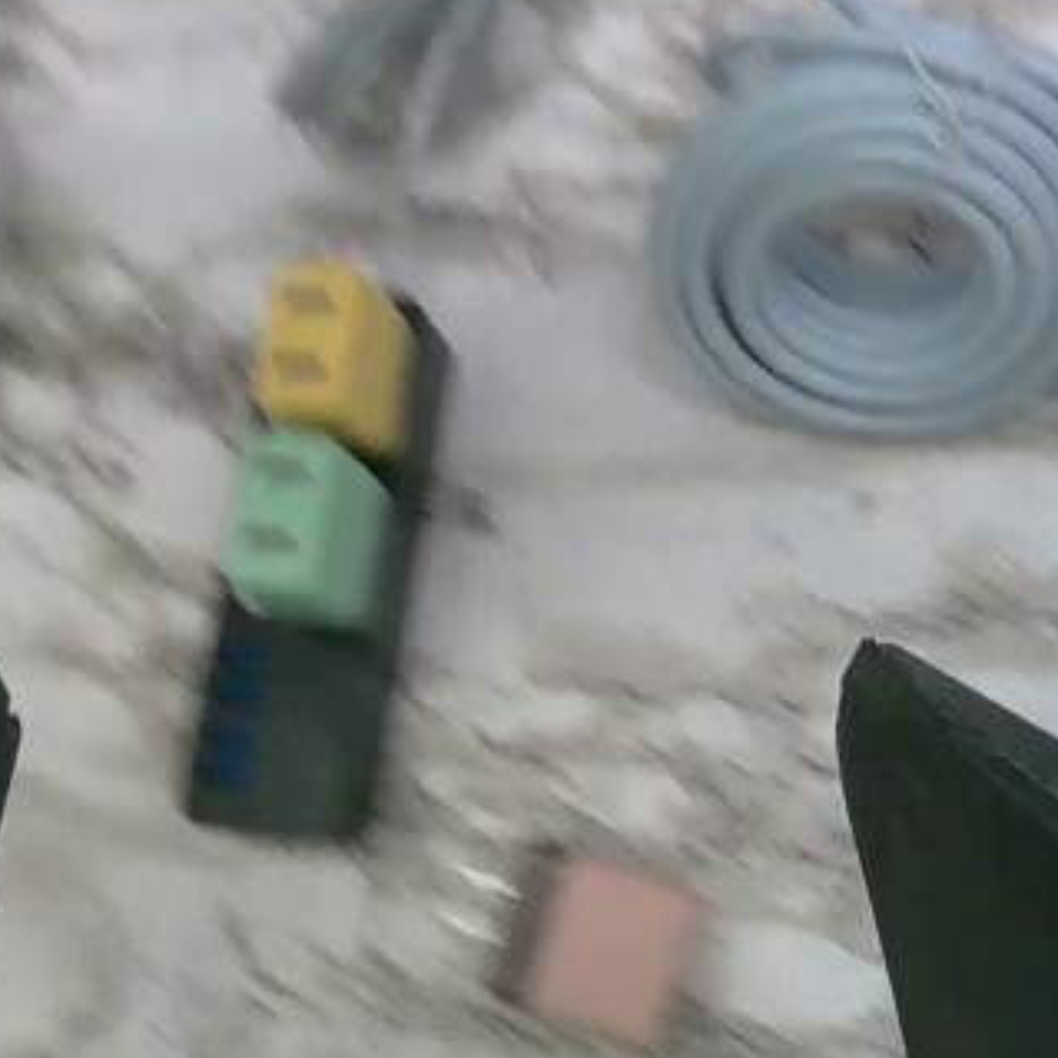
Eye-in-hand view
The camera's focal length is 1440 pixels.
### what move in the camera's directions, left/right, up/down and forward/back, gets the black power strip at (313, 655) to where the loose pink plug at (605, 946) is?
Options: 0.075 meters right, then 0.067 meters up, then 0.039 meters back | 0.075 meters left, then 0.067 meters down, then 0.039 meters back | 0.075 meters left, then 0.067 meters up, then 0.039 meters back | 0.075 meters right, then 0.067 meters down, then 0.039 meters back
0.075 meters right, then 0.067 meters down, then 0.039 meters back

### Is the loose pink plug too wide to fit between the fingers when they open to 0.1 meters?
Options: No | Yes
No

